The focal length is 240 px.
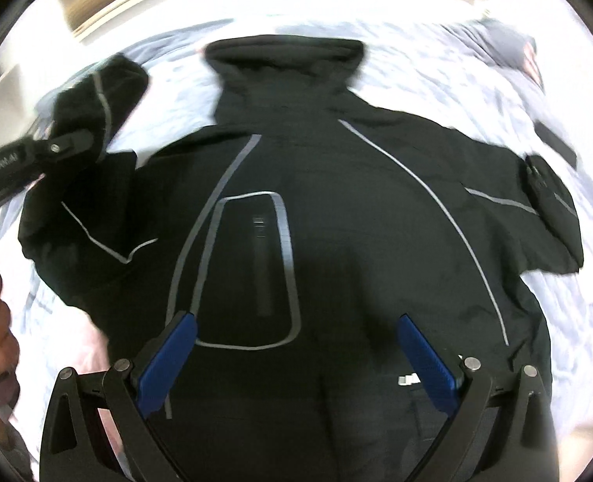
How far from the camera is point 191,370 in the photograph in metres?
0.199

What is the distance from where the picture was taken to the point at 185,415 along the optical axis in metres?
0.178

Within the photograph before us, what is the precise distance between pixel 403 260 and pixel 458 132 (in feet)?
0.846

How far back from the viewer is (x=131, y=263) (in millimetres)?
244

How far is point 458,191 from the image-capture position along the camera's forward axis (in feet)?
0.834

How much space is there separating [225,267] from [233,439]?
18.0cm

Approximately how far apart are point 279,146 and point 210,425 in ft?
1.083

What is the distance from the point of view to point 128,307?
22.3 centimetres

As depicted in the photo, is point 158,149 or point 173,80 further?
point 173,80

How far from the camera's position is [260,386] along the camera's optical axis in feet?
0.631

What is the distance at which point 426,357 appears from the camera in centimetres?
7.7

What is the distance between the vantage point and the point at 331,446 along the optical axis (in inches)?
6.44

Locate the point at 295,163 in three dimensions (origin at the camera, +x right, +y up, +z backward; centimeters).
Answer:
(-0.1, 9.3, -27.9)

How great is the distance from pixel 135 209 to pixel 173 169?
0.074 metres

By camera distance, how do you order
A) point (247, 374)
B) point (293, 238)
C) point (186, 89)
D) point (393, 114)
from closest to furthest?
point (247, 374)
point (293, 238)
point (393, 114)
point (186, 89)

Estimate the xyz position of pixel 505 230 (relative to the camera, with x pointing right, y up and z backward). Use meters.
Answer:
(0.270, 0.015, -0.223)

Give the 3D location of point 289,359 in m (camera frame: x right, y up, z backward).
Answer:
(-0.006, -0.108, -0.202)

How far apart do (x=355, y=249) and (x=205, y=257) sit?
15.7 centimetres

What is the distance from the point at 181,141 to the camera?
30.2 centimetres

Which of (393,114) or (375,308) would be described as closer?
(375,308)

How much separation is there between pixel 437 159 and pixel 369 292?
0.683ft

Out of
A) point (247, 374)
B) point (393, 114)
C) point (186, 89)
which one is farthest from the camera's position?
point (186, 89)

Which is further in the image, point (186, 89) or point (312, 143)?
point (186, 89)
